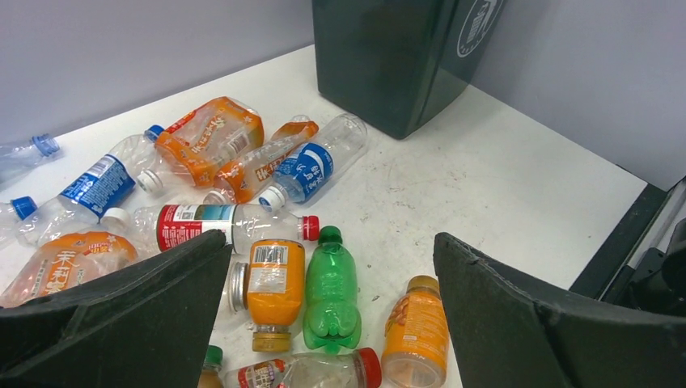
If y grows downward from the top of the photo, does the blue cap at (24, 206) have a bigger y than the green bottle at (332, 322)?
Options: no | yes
no
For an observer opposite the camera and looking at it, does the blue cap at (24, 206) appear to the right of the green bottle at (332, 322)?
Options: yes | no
yes
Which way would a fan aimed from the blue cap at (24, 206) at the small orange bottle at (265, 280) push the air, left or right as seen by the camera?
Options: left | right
right
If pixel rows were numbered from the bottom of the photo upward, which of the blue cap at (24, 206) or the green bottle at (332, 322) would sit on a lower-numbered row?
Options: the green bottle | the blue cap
the green bottle
